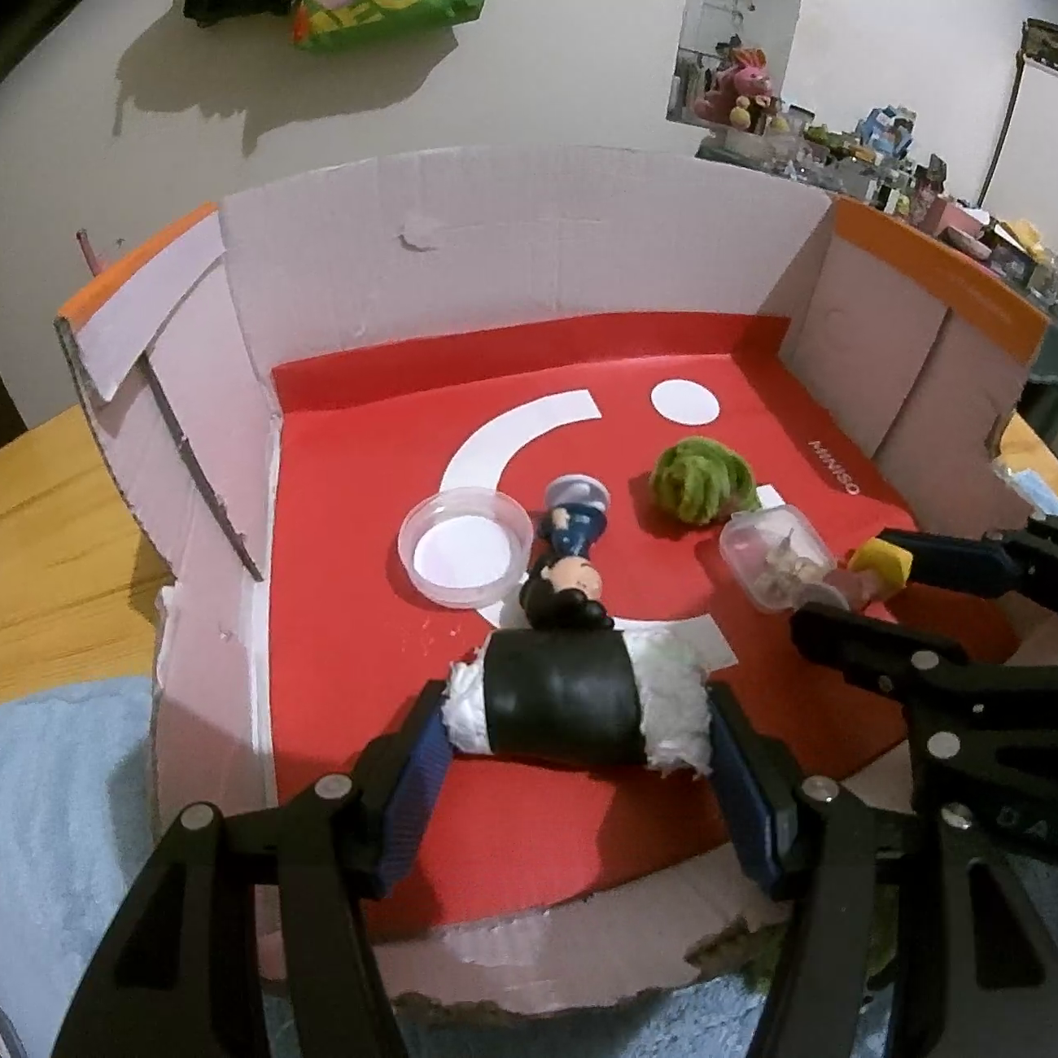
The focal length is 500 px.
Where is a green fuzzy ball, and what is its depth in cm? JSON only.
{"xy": [702, 482], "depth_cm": 15.8}
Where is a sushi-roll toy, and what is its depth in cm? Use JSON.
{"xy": [568, 698], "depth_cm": 10.5}
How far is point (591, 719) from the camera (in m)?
0.104
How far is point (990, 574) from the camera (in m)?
0.121
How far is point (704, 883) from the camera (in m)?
0.099
